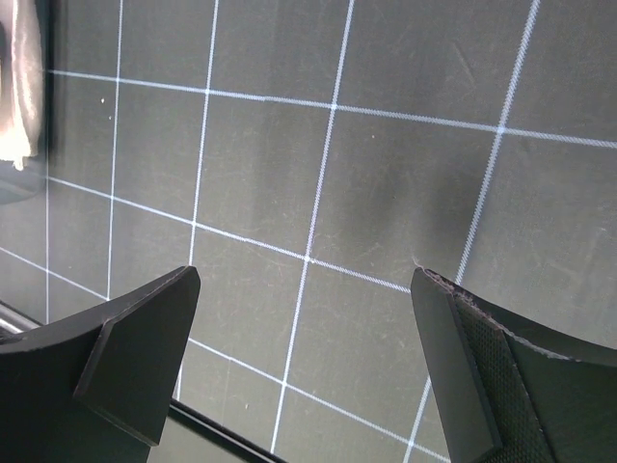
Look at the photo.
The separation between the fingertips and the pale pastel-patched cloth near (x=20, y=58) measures 14.8 inches.
